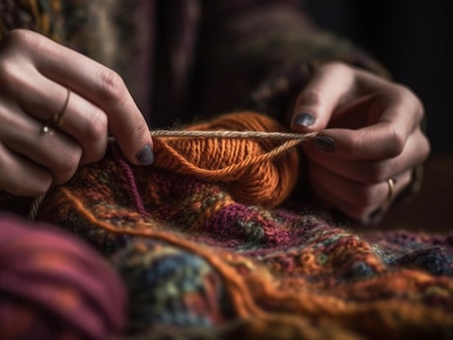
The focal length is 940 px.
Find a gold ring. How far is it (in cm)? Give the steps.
Position in the image: (57, 116)
Endpoints: (47, 132), (70, 89)
Span in the image = √((70 − 47)² + (132 − 89)²) = 49 px
Real span ≈ 2.1 cm
Distance from the camera = focal length × real span / span in the image = 940 × 2.1 / 49 = 40.3 cm
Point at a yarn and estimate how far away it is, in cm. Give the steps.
Position in the image: (235, 158)
Endpoints: (154, 142), (296, 171)
Span in the image = √((296 − 154)² + (171 − 142)²) = 145 px
Real span ≈ 7.0 cm
Distance from the camera = focal length × real span / span in the image = 940 × 7.0 / 145 = 45.4 cm
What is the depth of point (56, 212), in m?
0.421
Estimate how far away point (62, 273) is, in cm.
31.8
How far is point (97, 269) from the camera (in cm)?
32.7
